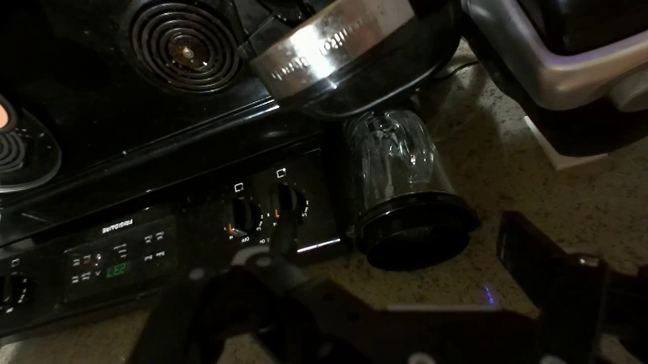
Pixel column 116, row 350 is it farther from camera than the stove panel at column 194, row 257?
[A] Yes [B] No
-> [A] Yes
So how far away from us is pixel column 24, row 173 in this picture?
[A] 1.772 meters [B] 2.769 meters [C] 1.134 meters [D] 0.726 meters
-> [D] 0.726 meters
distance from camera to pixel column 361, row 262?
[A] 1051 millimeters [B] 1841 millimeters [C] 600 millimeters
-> [C] 600 millimeters
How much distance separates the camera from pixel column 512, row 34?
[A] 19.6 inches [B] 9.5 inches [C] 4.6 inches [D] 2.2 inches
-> [B] 9.5 inches
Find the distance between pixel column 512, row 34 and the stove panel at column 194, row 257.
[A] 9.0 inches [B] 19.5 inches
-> [B] 19.5 inches
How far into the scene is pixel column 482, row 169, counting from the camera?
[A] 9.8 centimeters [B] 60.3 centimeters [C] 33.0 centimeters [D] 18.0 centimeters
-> [B] 60.3 centimeters
